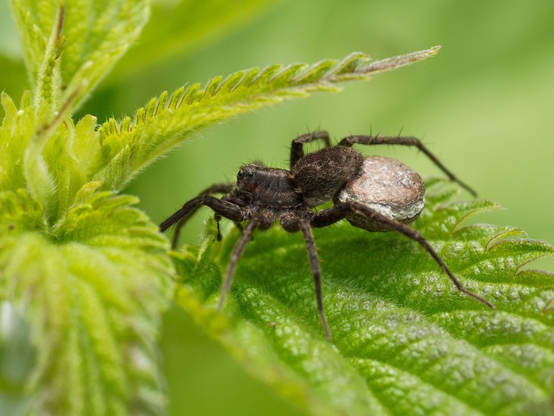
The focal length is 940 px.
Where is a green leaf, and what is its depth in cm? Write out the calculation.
Position in the image: (220, 108)
Endpoints: (96, 160), (436, 46)
Size in pixels = √((436 − 96)² + (160 − 46)²) = 359 px
Real size ≈ 1.5 cm
Depth = focal length × real size / size in pixels = 940 × 1.5 / 359 = 3.9 cm
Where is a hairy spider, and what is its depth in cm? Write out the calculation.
Position in the image: (309, 193)
Endpoints: (159, 226), (471, 190)
Size in pixels = √((471 − 159)² + (226 − 190)²) = 314 px
Real size ≈ 1.7 cm
Depth = focal length × real size / size in pixels = 940 × 1.7 / 314 = 5.1 cm
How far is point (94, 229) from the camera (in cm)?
3.9
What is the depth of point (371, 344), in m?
0.041
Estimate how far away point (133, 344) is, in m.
0.034
